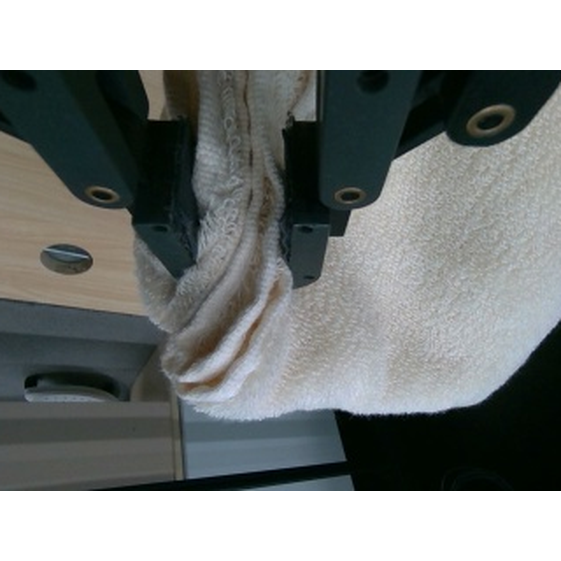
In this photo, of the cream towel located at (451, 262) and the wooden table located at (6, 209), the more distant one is the wooden table.
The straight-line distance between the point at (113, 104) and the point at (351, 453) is 58.8 inches.
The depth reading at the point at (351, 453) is 54.2 inches.
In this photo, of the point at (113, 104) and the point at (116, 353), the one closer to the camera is the point at (113, 104).
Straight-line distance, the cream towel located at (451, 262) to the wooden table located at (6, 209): 14.7 inches.
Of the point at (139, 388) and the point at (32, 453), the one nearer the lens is the point at (32, 453).
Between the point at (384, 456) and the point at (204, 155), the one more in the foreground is the point at (204, 155).
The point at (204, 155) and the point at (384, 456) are 59.4 inches apart.
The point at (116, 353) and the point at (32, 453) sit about 22.1 inches from each other.
